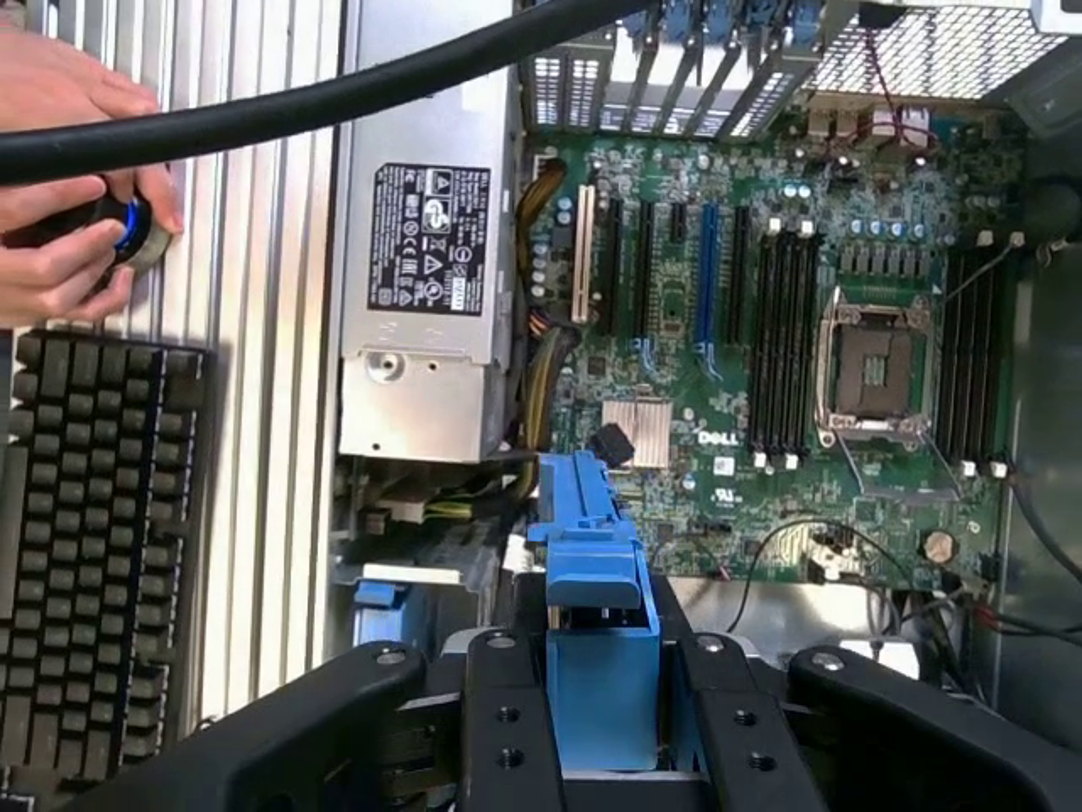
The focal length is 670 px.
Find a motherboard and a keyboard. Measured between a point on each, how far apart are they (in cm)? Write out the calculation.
Motherboard: pixel (795, 320), depth: about 43.7 cm
Keyboard: pixel (93, 542), depth: about 43.2 cm
Difference across the image: about 48.4 cm
Depth difference = 43.7 - 43.2 = 0.5 cm
Total distance = sqrt(difference across the image^2 + depth difference^2) = sqrt(48.4^2 + 0.5^2) = 48.4 cm
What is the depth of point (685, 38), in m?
0.324
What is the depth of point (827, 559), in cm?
44.3
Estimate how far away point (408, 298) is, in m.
0.293
